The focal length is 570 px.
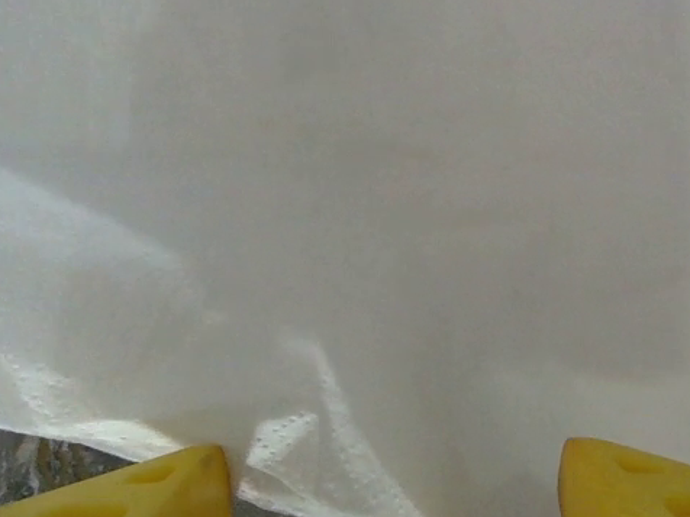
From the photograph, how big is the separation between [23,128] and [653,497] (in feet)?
0.547

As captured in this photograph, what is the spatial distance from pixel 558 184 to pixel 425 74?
38mm

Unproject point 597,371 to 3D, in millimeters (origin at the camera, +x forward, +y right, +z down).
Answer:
(114, 53, 24)

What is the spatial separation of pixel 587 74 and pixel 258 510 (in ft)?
0.453

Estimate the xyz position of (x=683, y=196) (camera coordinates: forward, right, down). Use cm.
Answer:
(11.4, 7.1, -1.3)

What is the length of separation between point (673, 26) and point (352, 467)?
0.111 metres

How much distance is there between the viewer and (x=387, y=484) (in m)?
0.093

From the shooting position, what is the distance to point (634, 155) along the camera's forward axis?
4.54 inches

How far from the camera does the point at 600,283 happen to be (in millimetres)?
114

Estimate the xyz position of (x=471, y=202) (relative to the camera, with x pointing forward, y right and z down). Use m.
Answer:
(0.090, 0.020, -0.009)

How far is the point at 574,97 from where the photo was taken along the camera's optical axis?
11.7 cm

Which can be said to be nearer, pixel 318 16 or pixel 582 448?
pixel 582 448

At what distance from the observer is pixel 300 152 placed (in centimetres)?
12.9

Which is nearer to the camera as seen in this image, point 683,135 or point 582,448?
point 582,448

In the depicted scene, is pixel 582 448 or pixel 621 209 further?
pixel 621 209

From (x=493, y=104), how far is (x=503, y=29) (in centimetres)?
1.7

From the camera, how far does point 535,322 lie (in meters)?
0.089

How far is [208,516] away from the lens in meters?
0.086

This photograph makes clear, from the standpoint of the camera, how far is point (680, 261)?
11.3cm

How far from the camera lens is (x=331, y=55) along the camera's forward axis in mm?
128

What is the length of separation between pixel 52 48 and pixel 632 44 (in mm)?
145
